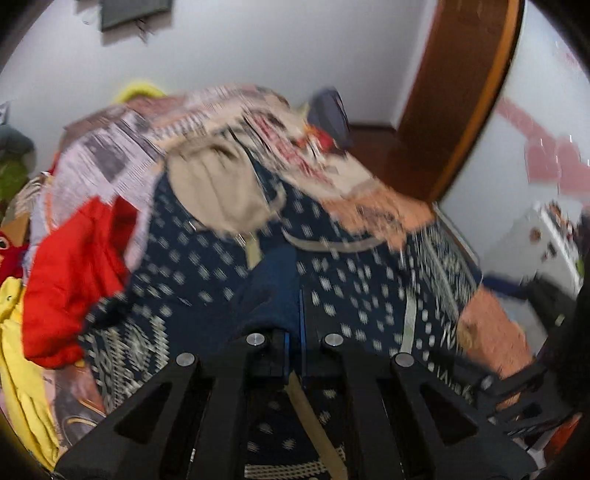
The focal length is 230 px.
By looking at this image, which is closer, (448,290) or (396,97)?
(448,290)

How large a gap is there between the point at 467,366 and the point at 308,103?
5.438ft

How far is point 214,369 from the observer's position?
6.5cm

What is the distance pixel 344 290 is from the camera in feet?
0.85

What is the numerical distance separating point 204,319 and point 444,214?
1.31m

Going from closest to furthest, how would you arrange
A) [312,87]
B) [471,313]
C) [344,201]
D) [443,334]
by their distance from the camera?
[443,334] → [471,313] → [344,201] → [312,87]

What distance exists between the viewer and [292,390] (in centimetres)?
16.8

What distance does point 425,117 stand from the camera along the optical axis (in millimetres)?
1494

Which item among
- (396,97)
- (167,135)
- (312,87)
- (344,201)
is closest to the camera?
(344,201)

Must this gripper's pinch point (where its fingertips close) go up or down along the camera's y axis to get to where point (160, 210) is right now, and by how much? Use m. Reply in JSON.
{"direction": "up", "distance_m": 0.073}

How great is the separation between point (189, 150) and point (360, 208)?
1.038 feet

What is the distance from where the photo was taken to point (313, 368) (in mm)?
73

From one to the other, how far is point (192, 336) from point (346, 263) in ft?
0.65

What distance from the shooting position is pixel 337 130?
1.34 meters

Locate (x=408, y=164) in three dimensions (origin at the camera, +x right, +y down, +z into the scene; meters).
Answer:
(0.903, -0.588, 1.581)

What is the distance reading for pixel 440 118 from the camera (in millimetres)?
1362

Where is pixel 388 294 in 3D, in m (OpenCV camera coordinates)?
(0.120, 0.073, 0.270)

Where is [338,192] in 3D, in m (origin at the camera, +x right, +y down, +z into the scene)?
(0.080, -0.085, 0.413)

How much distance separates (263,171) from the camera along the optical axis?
1.053 feet

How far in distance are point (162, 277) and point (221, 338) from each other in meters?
0.10

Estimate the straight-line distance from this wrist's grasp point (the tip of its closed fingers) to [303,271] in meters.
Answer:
0.12

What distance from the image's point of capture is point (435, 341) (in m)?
0.22

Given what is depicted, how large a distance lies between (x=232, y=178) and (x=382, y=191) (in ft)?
1.05

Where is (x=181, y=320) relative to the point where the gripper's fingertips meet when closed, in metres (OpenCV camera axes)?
(-0.114, 0.048, 0.067)

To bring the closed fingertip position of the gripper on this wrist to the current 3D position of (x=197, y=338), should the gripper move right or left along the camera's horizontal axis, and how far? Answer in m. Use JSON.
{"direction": "left", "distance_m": 0.096}

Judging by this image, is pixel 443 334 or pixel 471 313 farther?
pixel 471 313

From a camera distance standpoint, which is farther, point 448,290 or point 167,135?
point 167,135
